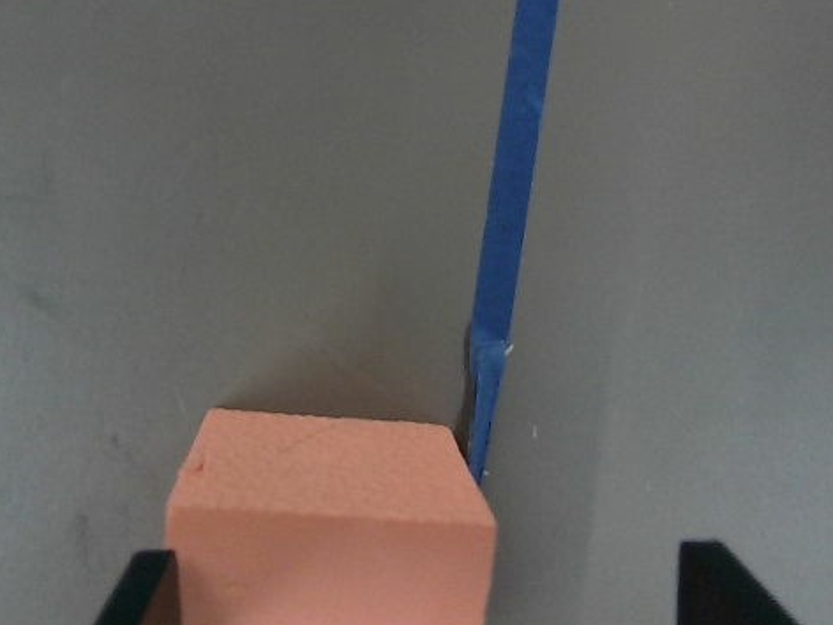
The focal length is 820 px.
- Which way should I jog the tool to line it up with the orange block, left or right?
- Easy: left.
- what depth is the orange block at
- Estimated at 14.0 cm.
